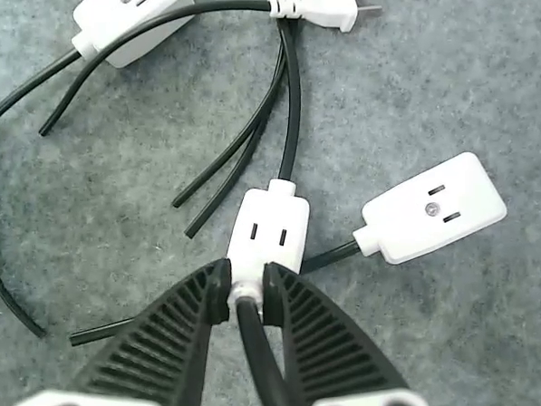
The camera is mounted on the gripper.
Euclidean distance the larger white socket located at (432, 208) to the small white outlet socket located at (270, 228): 6.5 cm
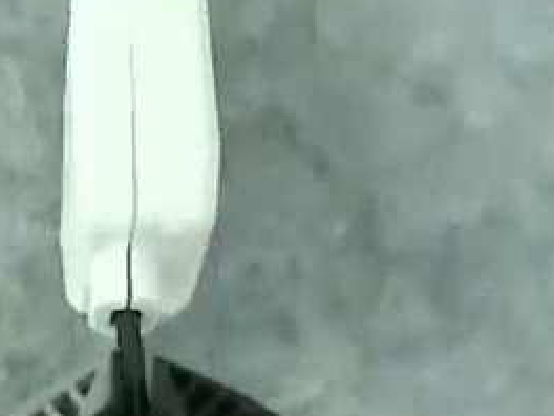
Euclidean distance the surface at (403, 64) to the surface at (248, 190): 3.7 cm
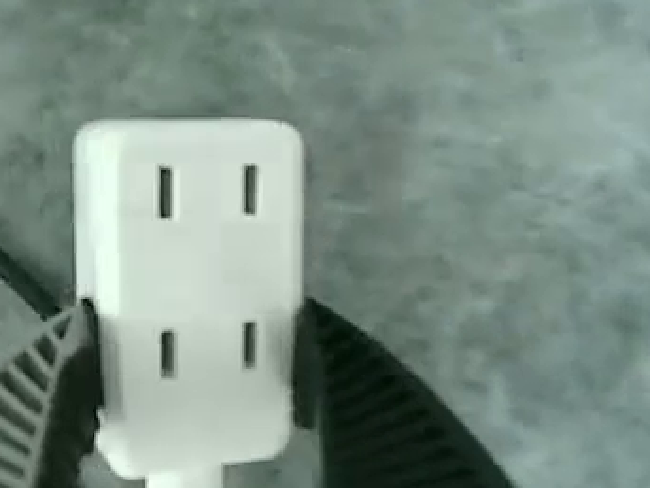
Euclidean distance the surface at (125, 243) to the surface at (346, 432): 3.6 cm
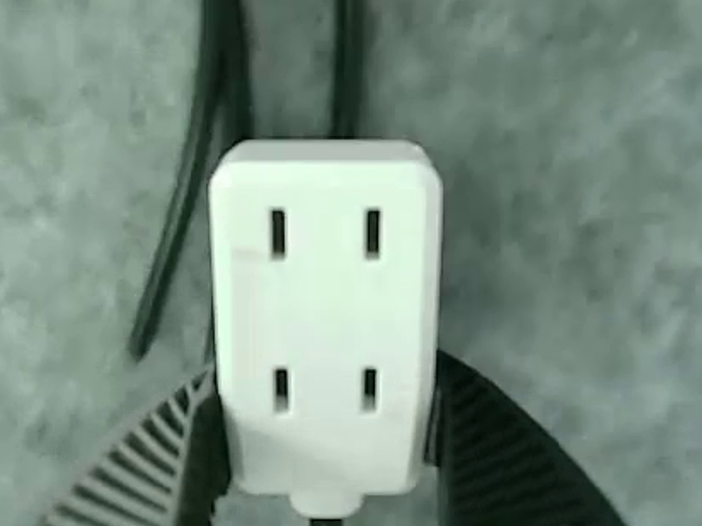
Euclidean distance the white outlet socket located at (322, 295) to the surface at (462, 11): 4.6 cm
